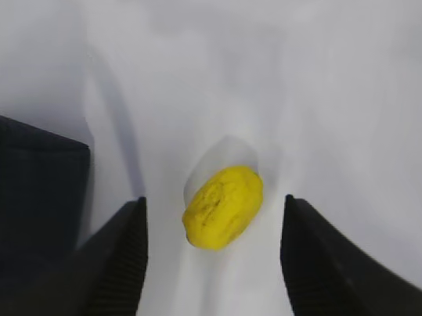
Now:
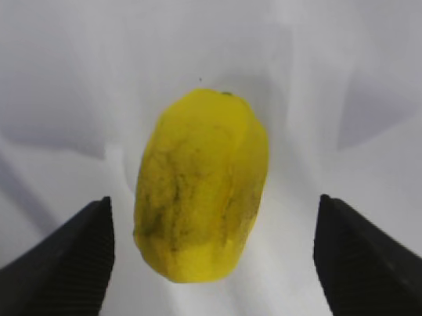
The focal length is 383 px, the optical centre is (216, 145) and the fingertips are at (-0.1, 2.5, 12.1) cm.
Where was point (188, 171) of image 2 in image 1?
[227, 195]
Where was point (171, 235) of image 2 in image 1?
[206, 217]
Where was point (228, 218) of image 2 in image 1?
[233, 223]
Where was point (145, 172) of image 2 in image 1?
[207, 187]
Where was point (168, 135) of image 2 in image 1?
[226, 178]
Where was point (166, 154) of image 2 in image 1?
[221, 183]
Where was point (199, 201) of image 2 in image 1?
[226, 209]
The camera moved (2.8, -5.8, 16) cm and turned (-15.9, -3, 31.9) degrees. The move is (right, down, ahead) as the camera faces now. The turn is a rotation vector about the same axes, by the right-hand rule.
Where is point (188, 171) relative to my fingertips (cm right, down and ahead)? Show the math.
Same point in image 1: (227, 195)
Lens distortion: small
Corrected for the turn = (227, 195) rotated by (15.9, 3, -31.9) degrees = (242, 74)
Shift in y = 74 - 171 = -97 px
Pixels from centre = 74 - 145 = -71 px
Depth = (focal length × move down - pixels from centre × move ahead) / shift = (383 × (-5.8) - (-71) × 16) / (-97) = (-2221.4 - (-1136)) / (-97) = -1085.4 / (-97) = 11.2 cm
Right of the camera = (x - centre x) × depth / focal length = (188 - 216) × 11.2 / 383 = -0.8 cm
Down from the camera = (y - centre y) × depth / focal length = (171 - 145) × 11.2 / 383 = 0.8 cm
From the fingertips = (right, down, depth) - fingertips = (-0.8, 0.8, 11.2) - (-0.1, 2.5, 12.1) = (-0.7, -1.7, -0.9) cm
Would the fingertips close on that exact spot? no
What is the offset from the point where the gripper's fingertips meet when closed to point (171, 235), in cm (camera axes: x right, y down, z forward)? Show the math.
Same point in image 1: (206, 217)
Lens distortion: small
Corrected for the turn = (206, 217) rotated by (15.9, 3, -31.9) degrees = (235, 104)
Shift in y = 104 - 235 = -131 px
Pixels from centre = 104 - 145 = -41 px
Depth = (focal length × move down - pixels from centre × move ahead) / shift = (383 × (-5.8) - (-41) × 16) / (-131) = (-2221.4 - (-656)) / (-131) = -1565.4 / (-131) = 11.9 cm
Right of the camera = (x - centre x) × depth / focal length = (171 - 216) × 11.9 / 383 = -1.4 cm
Down from the camera = (y - centre y) × depth / focal length = (235 - 145) × 11.9 / 383 = 2.8 cm
From the fingertips = (right, down, depth) - fingertips = (-1.4, 2.8, 11.9) - (-0.1, 2.5, 12.1) = (-1.3, 0.3, -0.2) cm
Would the fingertips close on that exact spot? yes
